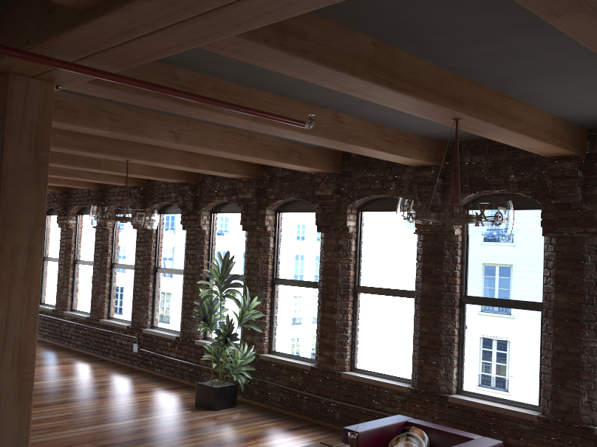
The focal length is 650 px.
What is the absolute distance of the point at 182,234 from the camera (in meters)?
10.8

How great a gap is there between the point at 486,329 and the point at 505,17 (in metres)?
4.22

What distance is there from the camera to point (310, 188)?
27.9 feet

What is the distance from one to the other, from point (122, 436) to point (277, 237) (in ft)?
11.1

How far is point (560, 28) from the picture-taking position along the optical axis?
2.83m

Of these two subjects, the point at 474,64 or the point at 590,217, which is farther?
the point at 590,217

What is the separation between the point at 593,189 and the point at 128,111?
4314 mm

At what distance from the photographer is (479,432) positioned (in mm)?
6735

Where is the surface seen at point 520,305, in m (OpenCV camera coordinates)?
(2.23, 0.83, 6.69)

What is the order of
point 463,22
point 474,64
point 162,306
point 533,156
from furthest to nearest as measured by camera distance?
1. point 162,306
2. point 533,156
3. point 474,64
4. point 463,22

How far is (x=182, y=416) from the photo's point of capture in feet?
26.7

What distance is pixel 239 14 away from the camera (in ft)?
8.79

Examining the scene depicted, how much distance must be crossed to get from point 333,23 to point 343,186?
4606mm

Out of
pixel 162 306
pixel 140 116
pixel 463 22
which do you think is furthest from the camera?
pixel 162 306

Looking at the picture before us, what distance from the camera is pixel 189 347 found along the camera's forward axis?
10141 millimetres

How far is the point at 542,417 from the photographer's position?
630cm

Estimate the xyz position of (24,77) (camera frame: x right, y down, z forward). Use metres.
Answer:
(-1.62, -0.87, 3.81)

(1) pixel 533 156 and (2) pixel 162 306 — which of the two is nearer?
(1) pixel 533 156

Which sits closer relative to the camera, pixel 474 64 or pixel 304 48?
pixel 304 48

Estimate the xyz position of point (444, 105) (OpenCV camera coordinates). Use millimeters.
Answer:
(970, -785, 4396)

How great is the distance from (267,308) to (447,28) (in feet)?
19.9

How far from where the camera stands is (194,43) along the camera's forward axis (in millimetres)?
3090

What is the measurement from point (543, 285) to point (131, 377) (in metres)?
6.60
